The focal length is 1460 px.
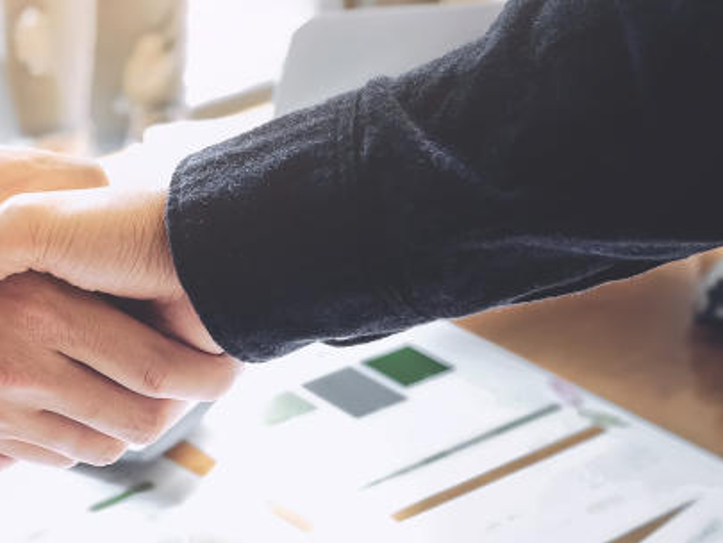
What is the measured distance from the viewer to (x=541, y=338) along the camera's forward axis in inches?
49.3

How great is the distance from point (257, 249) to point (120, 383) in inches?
7.1

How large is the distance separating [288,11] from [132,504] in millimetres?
1367

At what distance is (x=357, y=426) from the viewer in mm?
1089

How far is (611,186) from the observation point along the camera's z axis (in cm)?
76

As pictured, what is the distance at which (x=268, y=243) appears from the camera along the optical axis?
83cm

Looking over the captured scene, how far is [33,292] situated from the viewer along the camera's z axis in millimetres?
944

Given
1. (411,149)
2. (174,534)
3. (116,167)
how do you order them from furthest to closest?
(116,167), (174,534), (411,149)

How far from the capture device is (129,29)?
80.9 inches

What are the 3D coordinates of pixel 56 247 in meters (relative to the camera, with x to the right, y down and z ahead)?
(-0.19, -0.02, 0.91)

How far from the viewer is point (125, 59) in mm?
2056

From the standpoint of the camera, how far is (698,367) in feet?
4.02

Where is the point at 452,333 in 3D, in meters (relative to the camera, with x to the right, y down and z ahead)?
(0.08, 0.05, 1.24)

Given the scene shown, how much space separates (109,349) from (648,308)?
57 centimetres

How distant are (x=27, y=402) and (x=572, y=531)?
37 centimetres

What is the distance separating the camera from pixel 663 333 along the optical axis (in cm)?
128

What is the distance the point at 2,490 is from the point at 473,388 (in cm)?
38

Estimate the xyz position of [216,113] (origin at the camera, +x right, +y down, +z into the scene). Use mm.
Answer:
(-195, -213, 1972)

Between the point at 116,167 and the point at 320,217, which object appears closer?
the point at 320,217

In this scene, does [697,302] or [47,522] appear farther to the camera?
[697,302]

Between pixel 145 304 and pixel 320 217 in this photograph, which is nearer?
pixel 320 217

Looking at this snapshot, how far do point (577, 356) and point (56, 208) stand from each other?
19.5 inches

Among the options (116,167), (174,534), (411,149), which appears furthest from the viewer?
(116,167)
